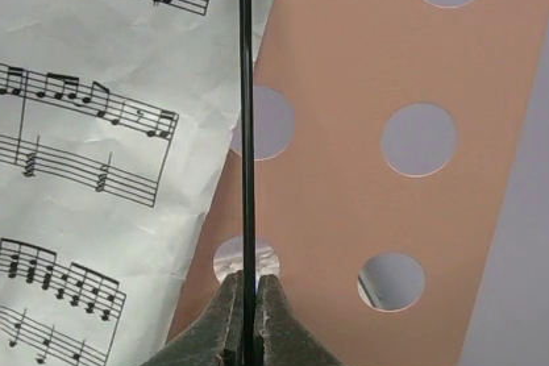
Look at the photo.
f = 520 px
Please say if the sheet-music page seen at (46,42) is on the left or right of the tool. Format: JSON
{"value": "left"}

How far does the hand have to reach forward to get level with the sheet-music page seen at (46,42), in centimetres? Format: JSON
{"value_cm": 5.8}

